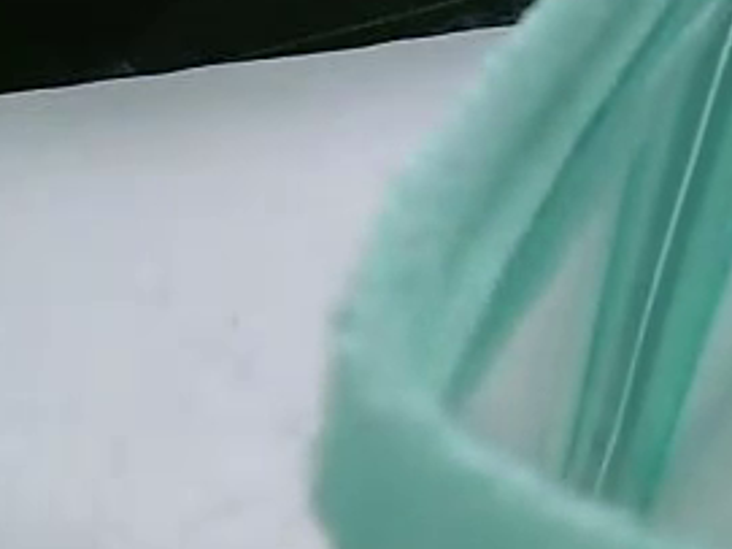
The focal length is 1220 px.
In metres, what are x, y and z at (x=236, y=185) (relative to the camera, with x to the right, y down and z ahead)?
(-0.048, -0.033, 0.451)

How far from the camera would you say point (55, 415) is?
356 mm

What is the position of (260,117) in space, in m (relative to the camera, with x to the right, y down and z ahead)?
(-0.042, -0.061, 0.488)

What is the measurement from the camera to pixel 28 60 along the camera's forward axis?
2.300ft

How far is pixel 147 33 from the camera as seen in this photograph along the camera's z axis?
27.65 inches

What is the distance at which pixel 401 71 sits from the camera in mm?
517

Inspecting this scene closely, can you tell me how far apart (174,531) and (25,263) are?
133 mm

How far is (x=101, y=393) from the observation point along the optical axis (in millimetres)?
364

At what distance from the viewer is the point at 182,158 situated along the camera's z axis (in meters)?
0.465

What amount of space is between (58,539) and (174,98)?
0.749 ft

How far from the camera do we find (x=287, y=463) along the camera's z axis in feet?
1.124

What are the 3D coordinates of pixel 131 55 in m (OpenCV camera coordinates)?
(-0.134, -0.124, 0.707)

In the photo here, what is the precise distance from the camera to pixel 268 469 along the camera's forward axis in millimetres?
341

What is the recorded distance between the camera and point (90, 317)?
1.285ft
